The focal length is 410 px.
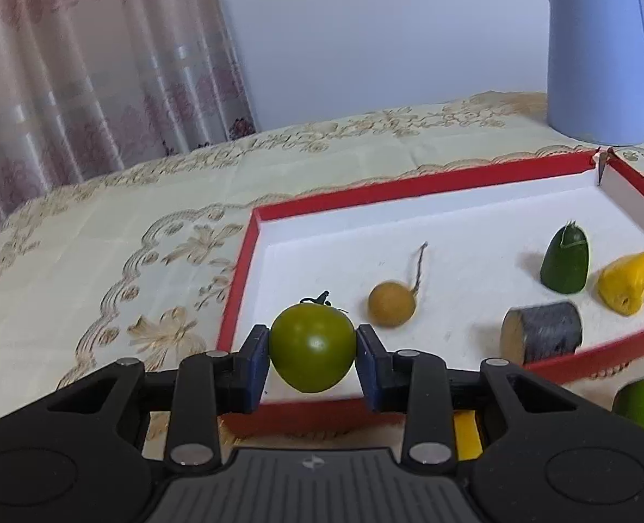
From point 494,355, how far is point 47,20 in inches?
41.86

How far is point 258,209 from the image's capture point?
0.325 meters

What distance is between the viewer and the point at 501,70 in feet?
3.348

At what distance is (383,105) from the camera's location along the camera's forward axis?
3.871ft

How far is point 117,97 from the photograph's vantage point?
2.859ft

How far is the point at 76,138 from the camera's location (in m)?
0.844

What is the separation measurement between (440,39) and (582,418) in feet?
3.941

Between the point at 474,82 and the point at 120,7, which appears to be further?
the point at 474,82

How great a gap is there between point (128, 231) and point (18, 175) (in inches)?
21.85

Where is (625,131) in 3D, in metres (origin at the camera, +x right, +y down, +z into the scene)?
(0.368, -0.149, 0.371)

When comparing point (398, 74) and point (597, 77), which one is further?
point (398, 74)

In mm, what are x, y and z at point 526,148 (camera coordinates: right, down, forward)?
(229, -123, 402)

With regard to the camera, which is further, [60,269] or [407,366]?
[60,269]

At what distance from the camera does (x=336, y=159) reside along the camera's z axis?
469 mm

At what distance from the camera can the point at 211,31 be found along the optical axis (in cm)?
111.9

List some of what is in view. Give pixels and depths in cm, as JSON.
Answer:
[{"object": "green tomato", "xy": [313, 347], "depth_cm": 13.0}, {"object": "red tray", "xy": [425, 188], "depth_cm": 31.5}, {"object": "brown round fruit", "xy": [390, 304], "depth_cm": 22.5}]

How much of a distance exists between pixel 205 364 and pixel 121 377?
0.82 inches

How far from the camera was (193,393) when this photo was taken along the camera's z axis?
7.9cm
